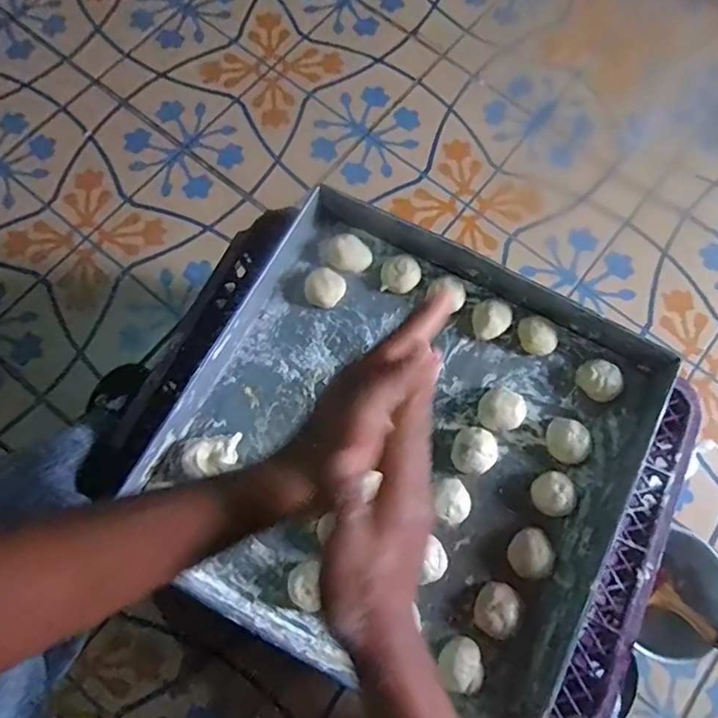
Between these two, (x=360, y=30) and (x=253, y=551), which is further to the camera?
(x=360, y=30)

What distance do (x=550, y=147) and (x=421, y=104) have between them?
10.72 inches

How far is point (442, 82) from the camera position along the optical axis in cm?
104.8

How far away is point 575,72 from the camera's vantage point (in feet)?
3.617

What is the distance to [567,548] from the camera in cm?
55.3

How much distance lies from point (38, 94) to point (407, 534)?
3.740ft

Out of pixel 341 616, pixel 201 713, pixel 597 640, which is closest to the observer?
pixel 341 616

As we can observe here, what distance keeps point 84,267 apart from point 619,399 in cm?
88.8

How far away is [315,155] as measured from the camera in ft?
3.330

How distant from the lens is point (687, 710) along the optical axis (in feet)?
2.460

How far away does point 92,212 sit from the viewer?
0.977 m

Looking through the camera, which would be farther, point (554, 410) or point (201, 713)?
point (201, 713)

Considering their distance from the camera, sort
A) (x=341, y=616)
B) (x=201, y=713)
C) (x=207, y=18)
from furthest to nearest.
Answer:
(x=207, y=18), (x=201, y=713), (x=341, y=616)

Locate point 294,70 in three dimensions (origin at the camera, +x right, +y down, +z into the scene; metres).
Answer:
(-0.125, -0.574, 1.065)

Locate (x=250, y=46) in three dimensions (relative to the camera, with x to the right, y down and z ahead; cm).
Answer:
(-21.4, -62.4, 107.3)

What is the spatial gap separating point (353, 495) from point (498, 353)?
0.386m

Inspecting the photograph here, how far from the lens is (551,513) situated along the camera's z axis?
54.7 cm

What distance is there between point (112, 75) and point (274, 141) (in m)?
0.342

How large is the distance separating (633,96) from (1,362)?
1.315 metres

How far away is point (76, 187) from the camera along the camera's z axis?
0.982 metres

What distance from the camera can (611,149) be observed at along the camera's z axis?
103.4 cm

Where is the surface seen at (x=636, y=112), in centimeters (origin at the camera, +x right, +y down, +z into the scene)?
(57.4, -50.6, 106.1)

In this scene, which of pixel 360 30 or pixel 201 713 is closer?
pixel 201 713
